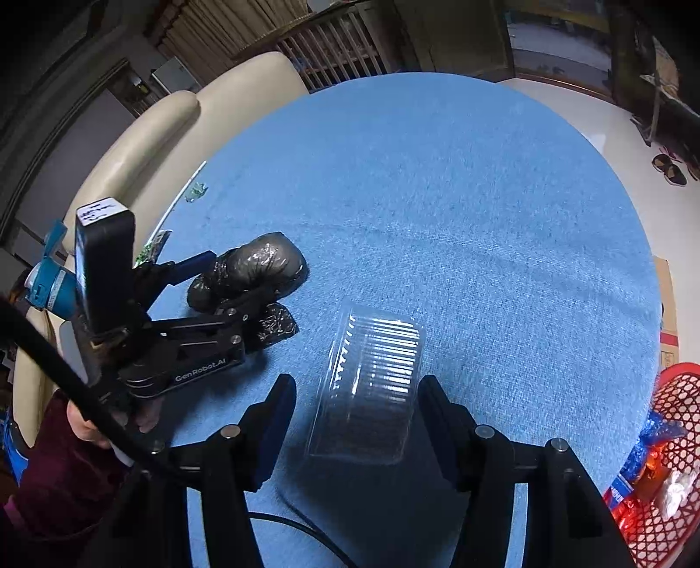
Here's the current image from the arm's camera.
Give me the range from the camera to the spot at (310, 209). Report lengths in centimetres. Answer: About 26 centimetres.
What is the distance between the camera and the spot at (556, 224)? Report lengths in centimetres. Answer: The depth is 15 centimetres.
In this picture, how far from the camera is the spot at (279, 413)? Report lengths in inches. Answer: Looks like 4 inches.
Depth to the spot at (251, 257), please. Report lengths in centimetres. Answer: The camera is 19 centimetres from the spot at (251, 257).
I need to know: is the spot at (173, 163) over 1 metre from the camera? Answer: no
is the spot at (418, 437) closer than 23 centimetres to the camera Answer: yes
